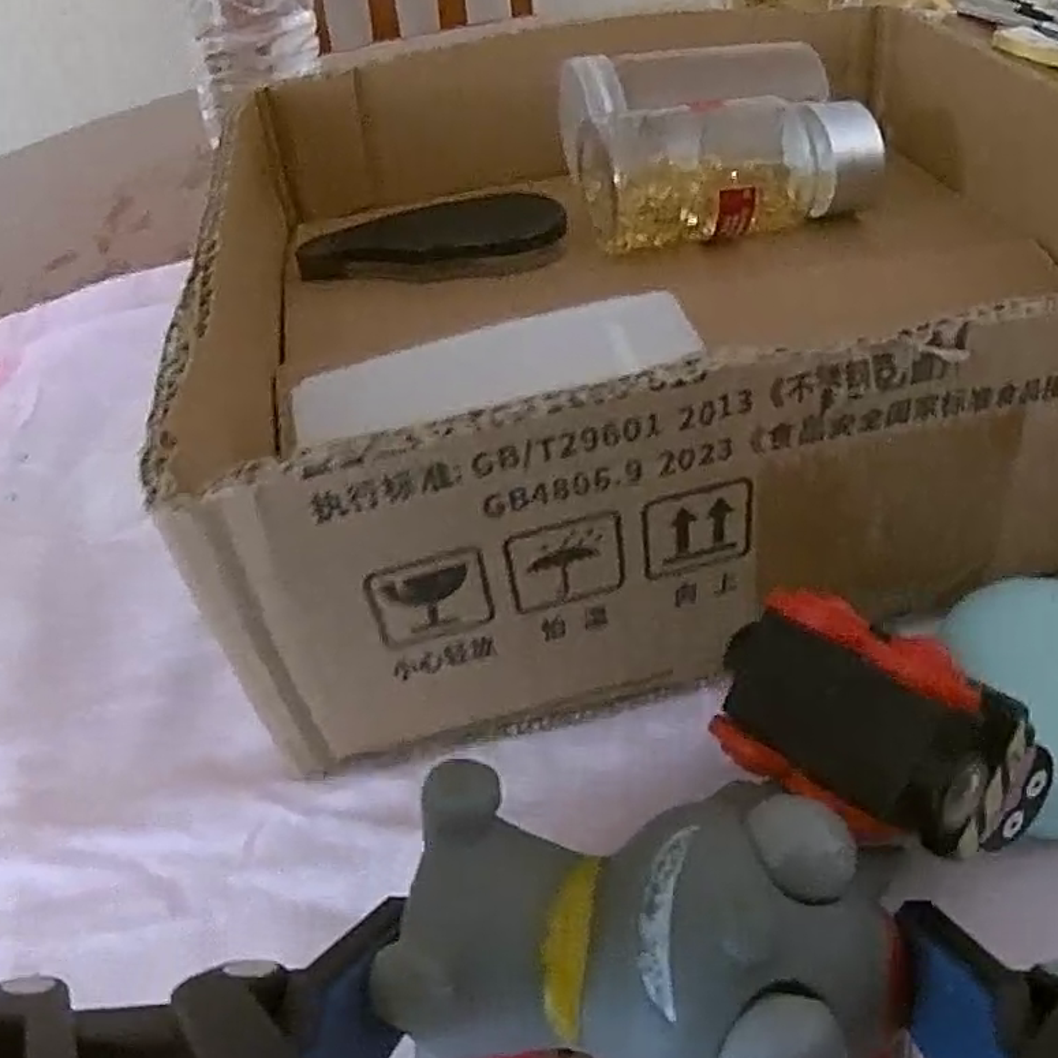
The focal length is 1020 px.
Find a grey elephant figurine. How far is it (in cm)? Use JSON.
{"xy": [722, 964], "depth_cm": 11.7}
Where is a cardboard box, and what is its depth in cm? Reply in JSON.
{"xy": [1055, 354], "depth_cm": 16.7}
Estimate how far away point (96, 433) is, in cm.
26.8
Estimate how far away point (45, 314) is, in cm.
31.7
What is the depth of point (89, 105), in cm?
94.1
